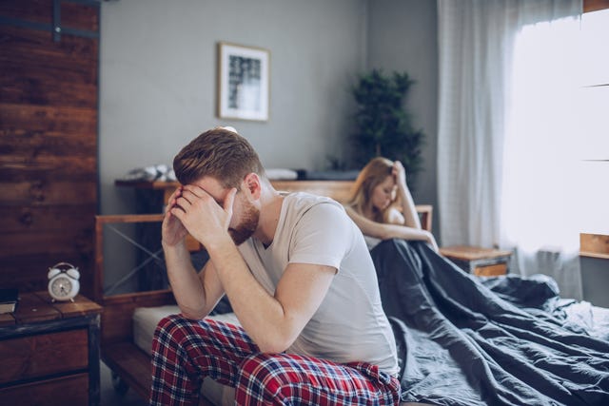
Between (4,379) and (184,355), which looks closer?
(184,355)

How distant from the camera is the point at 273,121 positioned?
13.1 feet

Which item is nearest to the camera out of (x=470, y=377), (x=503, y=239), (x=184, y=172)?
(x=184, y=172)

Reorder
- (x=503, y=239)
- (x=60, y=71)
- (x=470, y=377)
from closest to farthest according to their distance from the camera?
(x=470, y=377), (x=60, y=71), (x=503, y=239)

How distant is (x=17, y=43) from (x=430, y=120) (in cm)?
286

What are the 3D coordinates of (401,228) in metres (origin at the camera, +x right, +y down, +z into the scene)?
(0.49, 0.13, 2.66)

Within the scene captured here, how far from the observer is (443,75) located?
12.8 feet

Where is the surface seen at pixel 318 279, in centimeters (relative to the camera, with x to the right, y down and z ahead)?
(3, 17, 116)

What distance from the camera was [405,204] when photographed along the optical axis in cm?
310

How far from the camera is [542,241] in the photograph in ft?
11.1

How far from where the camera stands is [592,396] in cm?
138

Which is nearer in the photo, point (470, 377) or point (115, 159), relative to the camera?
point (470, 377)

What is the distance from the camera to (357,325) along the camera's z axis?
4.27ft

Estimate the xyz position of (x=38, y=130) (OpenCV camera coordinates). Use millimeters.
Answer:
(-1463, -398, 2898)

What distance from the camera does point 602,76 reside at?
3.11m

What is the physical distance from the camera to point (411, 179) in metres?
4.18

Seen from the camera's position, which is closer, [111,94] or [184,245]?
[184,245]

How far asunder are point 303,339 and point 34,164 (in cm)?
221

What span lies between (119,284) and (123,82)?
4.15ft

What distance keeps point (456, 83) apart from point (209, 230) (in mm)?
3134

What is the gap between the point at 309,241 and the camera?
3.88 ft

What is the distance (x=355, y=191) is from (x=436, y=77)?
1.67 metres

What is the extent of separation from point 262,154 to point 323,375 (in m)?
2.86
